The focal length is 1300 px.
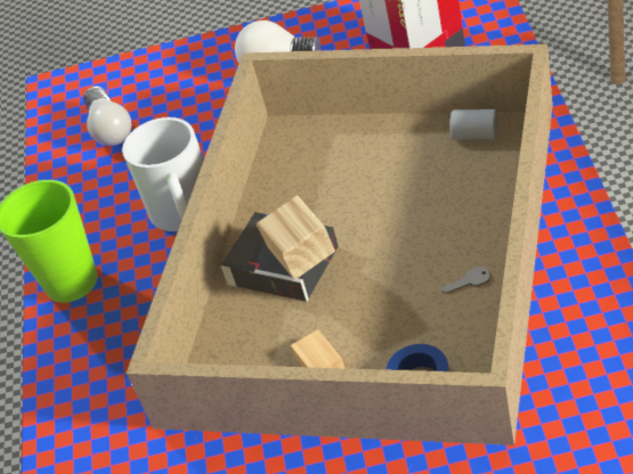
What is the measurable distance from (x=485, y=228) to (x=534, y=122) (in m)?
0.104

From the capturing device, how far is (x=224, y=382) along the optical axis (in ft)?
3.324

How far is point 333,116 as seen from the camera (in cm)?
131.2

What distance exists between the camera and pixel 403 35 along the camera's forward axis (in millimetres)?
1294

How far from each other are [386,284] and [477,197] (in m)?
0.128

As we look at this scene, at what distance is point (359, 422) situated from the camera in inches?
40.06

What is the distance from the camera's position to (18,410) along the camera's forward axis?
217.3 centimetres

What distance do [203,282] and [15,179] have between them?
152.9cm

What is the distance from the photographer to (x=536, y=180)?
1.134m

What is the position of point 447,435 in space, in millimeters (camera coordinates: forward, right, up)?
(1008, 102, -155)

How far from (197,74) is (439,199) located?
1.148 feet

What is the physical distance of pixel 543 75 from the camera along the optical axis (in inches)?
46.53

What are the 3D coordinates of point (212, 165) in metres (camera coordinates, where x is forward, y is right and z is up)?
(1.184, -0.094, 0.065)

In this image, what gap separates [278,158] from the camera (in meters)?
1.284

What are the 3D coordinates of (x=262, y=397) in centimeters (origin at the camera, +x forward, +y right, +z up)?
(101.8, -4.2, -12.5)

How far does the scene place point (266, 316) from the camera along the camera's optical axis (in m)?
1.141
